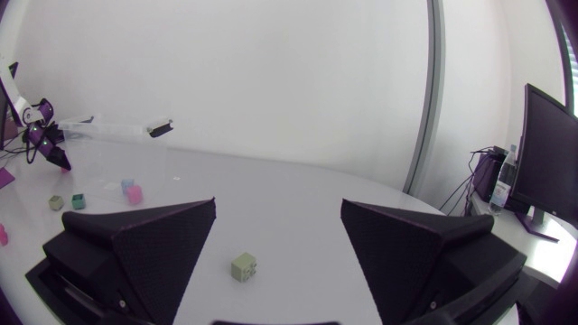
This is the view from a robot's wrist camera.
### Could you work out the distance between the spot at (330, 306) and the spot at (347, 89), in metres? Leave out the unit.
0.733

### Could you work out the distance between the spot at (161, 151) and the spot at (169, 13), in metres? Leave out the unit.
0.640

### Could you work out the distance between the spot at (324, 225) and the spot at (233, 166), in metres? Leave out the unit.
0.388

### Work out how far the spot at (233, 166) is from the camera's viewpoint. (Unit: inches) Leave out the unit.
27.1

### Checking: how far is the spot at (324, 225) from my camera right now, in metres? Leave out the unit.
0.418

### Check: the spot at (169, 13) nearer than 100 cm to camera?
Yes

